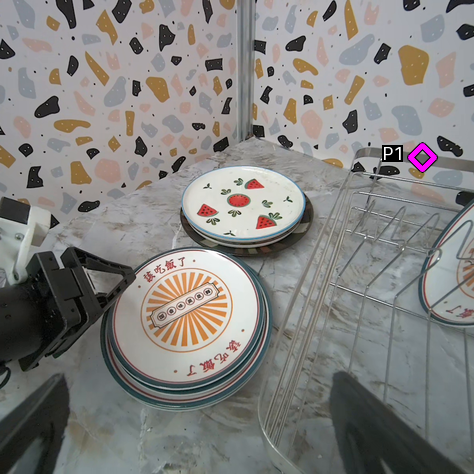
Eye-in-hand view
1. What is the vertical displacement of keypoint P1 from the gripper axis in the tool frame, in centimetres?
I'd say 1.4 cm up.
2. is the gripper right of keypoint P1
no
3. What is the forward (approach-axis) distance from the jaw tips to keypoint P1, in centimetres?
Approx. 30.0 cm.
